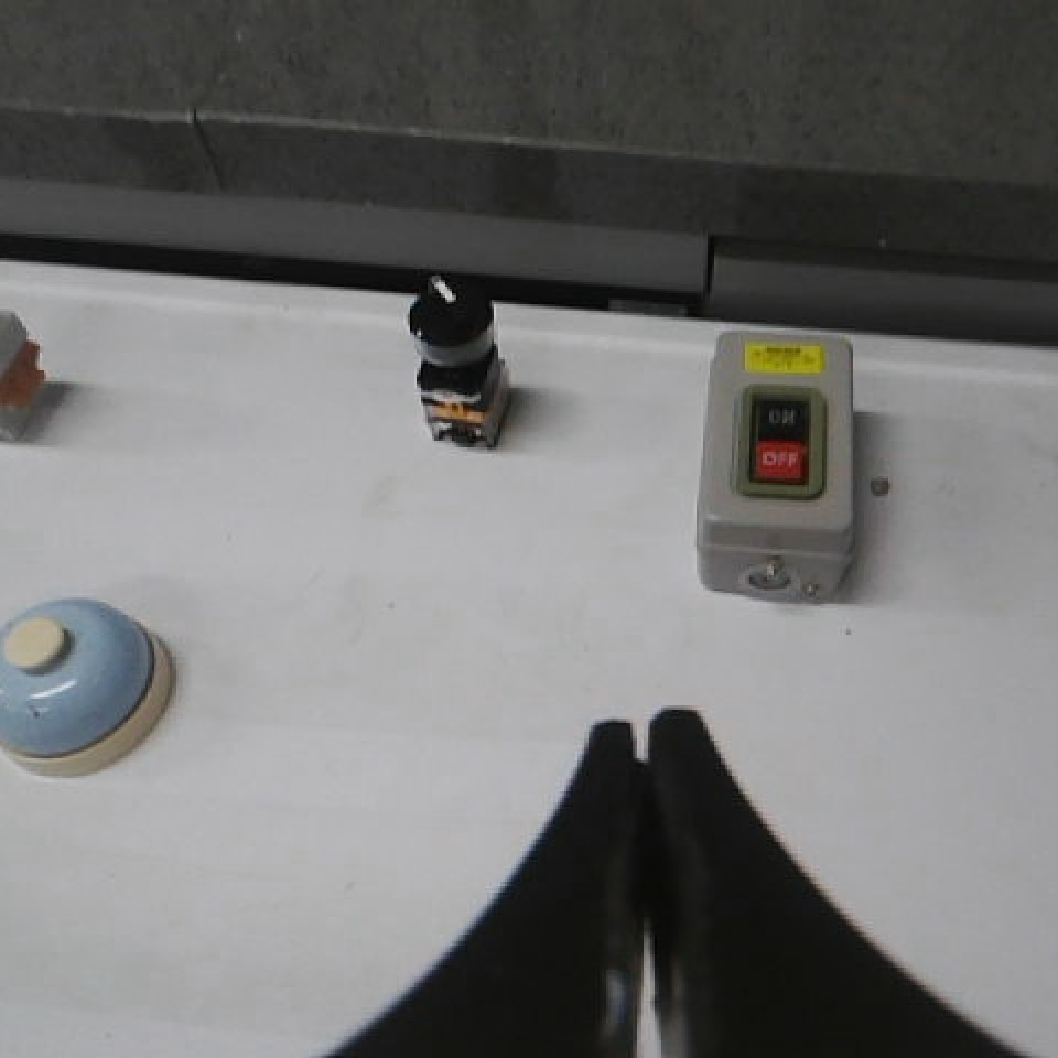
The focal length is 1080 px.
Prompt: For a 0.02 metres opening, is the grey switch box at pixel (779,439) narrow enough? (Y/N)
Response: N.

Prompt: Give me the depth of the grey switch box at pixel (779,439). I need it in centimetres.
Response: 41 centimetres.

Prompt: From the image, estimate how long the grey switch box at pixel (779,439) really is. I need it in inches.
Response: 4 inches.

